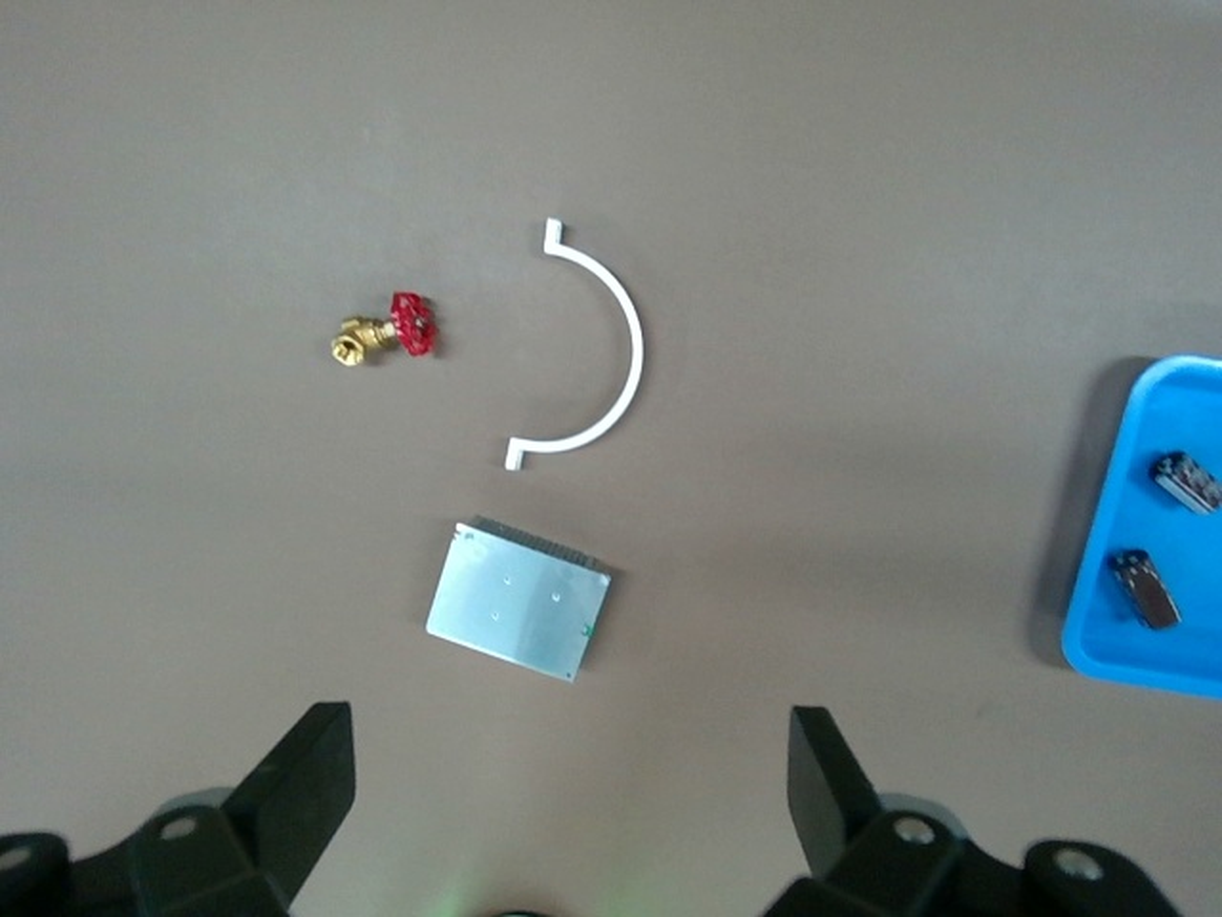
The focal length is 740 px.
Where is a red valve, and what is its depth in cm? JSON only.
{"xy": [413, 319], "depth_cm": 56.1}
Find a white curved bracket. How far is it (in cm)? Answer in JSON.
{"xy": [554, 247], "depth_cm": 56.9}
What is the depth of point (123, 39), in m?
0.572
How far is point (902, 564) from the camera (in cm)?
61.7
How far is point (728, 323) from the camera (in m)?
0.589
